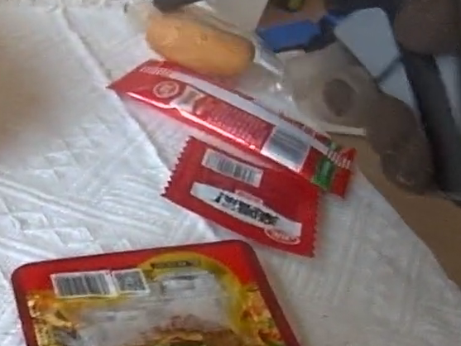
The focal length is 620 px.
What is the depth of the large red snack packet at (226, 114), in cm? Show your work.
Physical size ≈ 13.9 cm
Edges: (131, 70), (351, 172)
Size in the image = √((351 − 131)² + (172 − 70)²) = 242 px
Distance = focal length × physical size ÷ size in the image = 620 × 13.9 ÷ 242 = 35.6 cm
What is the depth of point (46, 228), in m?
0.241
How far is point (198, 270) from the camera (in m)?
0.238
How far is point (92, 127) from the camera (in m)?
0.299
